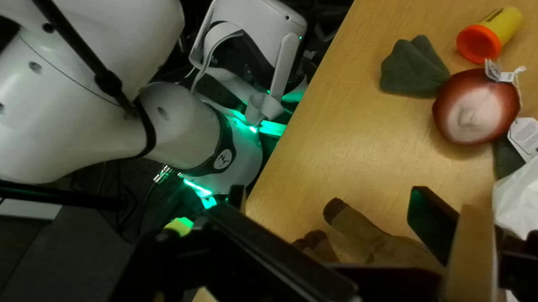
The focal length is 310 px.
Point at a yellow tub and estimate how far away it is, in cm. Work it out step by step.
Pixel: (503, 26)
Edge pixels: (481, 19), (501, 51)
Size in pixels = √((501 − 481)² + (51 − 19)²) = 38 px
Real size ≈ 4.4 cm
Distance = focal length × real size ÷ size in pixels = 310 × 4.4 ÷ 38 = 35.9 cm
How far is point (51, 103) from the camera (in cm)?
26.5
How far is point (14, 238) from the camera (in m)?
1.861
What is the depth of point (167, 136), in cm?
38.5
